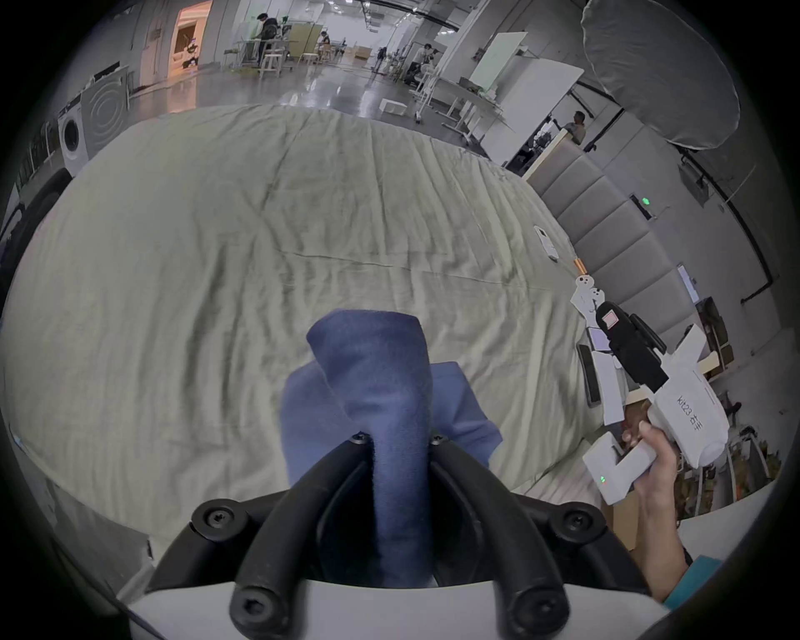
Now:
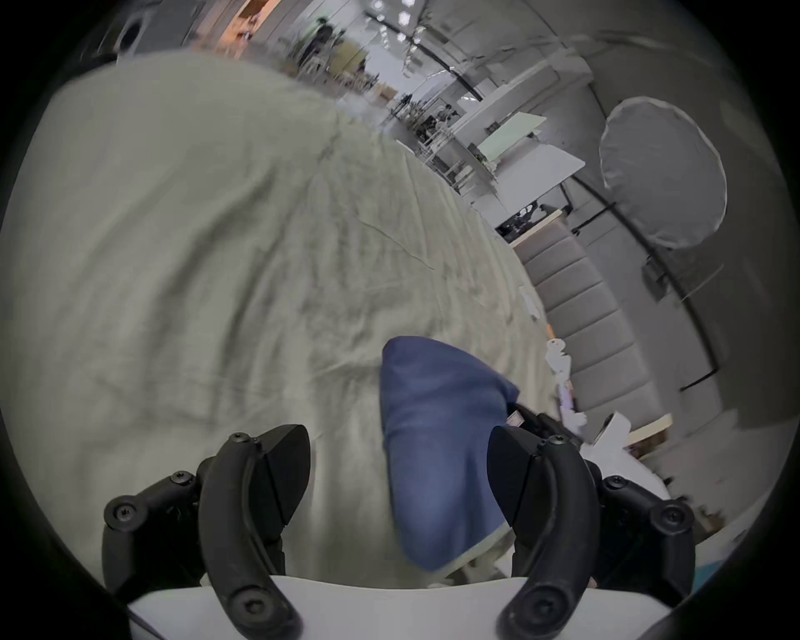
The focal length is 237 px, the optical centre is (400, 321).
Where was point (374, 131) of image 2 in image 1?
[332, 119]
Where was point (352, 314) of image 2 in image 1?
[300, 354]
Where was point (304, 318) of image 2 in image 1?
[264, 370]
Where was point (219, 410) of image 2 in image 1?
[227, 440]
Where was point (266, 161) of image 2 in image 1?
[216, 242]
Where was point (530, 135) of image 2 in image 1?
[519, 53]
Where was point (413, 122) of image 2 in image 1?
[399, 72]
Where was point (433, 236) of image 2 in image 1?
[396, 223]
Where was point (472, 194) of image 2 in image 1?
[481, 127]
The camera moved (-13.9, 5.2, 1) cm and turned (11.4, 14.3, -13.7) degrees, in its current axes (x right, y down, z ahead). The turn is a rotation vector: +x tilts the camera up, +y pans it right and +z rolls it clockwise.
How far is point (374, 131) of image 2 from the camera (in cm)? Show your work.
Match in image 1: (332, 119)
Lens distortion: too large to triangulate
Depth ≈ 63.0 cm
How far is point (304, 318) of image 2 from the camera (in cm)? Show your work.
Match in image 1: (264, 370)
Lens distortion: too large to triangulate
Depth ≈ 16.0 cm
